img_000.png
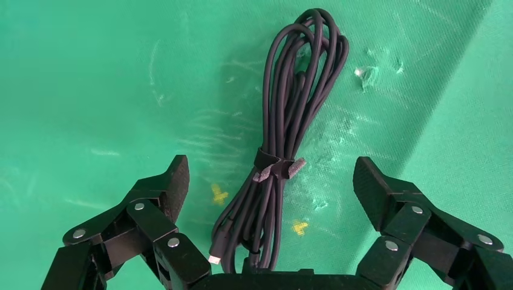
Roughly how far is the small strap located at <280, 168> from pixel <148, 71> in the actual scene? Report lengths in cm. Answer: That's roughly 11.1 cm.
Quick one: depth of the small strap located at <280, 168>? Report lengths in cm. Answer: The camera is 15.2 cm from the small strap located at <280, 168>.
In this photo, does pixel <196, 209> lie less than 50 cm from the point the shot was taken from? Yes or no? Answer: Yes.
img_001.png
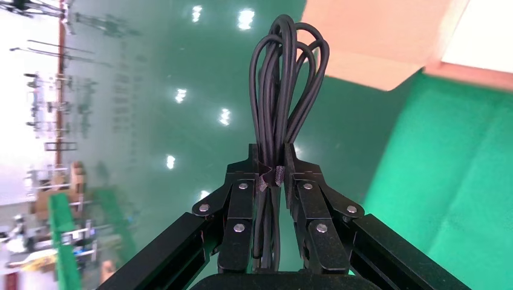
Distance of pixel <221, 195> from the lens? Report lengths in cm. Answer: That's 11.5 cm.
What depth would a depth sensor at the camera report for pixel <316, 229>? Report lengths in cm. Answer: Approximately 9.2 cm.
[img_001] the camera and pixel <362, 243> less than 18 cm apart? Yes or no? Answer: Yes.
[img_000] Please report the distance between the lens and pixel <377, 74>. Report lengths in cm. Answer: The camera is 15.5 cm from pixel <377, 74>.
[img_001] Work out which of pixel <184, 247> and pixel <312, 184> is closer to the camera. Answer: Closer: pixel <184, 247>
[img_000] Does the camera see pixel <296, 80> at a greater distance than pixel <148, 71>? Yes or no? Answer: No.
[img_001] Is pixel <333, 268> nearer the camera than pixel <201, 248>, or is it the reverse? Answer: I'd say pixel <333, 268>.
